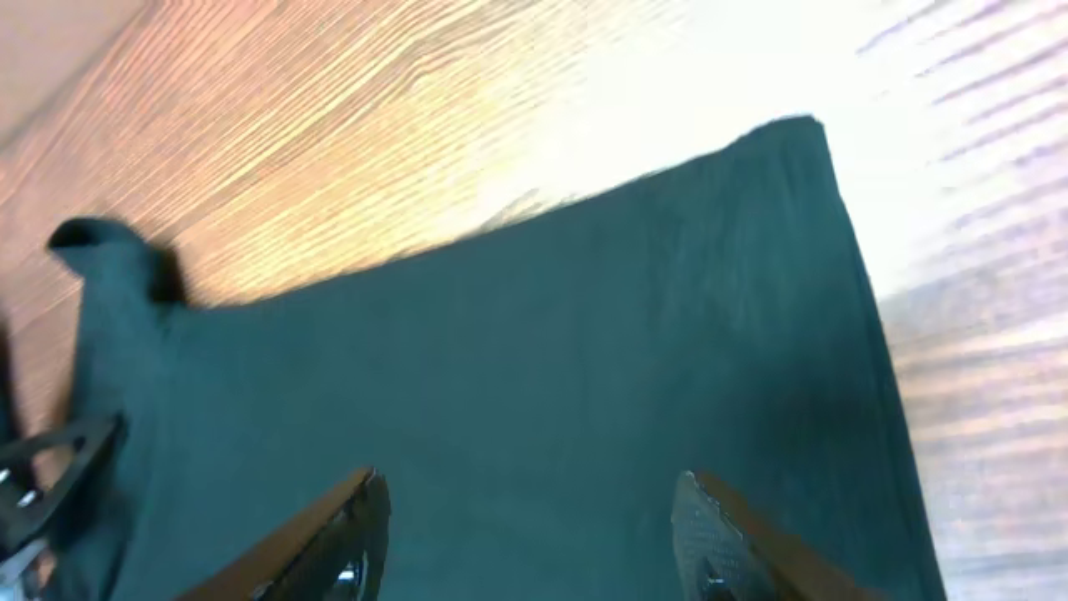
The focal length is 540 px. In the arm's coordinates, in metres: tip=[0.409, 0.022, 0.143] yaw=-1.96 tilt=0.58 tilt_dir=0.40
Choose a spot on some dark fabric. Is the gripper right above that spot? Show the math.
Dark fabric: pixel (631, 341)
Going straight down, the gripper lands at: (678, 371)
Error right in the image ≈ -0.020 m
Error up in the image ≈ 0.012 m
Image right, in the arm's axes = (cos(yaw), sin(yaw)) = (cos(-1.96), sin(-1.96)) = (-0.379, -0.925)
Image up, in the arm's axes = (-sin(yaw), cos(yaw)) = (0.925, -0.379)
Move = error right × image right + error up × image up = -0.020 × (-0.379, -0.925) + 0.012 × (0.925, -0.379) = (0.019, 0.014) m
New position = tip + move = (0.409, 0.022) + (0.019, 0.014) = (0.428, 0.036) m
Length of the move = √(0.019² + 0.014²) = 0.024 m
Lined up (within 0.02 m)? 0.024 ≥ 0.02, so no
